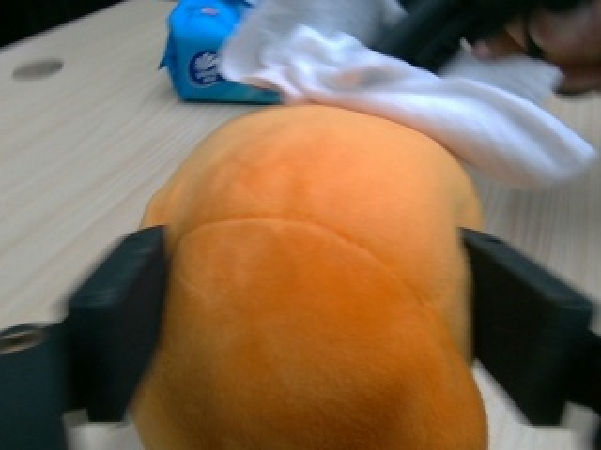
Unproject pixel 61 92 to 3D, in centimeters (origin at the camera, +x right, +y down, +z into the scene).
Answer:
(-21.9, -12.2, 35.7)

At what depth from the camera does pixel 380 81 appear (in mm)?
119

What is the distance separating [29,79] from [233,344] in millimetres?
429

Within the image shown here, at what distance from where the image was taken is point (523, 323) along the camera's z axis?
0.242ft

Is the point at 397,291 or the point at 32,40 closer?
the point at 397,291

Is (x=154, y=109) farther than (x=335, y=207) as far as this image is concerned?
Yes

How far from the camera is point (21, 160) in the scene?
280mm

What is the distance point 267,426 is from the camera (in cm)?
6.6

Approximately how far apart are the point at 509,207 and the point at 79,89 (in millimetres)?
367

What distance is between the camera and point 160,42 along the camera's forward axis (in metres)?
0.45

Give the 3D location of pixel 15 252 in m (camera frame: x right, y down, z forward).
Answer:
(-0.161, 0.015, 0.218)

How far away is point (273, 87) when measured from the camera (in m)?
0.13

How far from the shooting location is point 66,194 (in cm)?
25.5

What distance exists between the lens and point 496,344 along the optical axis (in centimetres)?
8.1

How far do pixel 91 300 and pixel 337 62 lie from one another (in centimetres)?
9.6

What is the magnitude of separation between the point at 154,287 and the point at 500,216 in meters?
0.23

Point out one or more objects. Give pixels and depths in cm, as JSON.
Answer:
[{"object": "tissue", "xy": [436, 104], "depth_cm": 11.5}]

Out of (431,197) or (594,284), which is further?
(594,284)
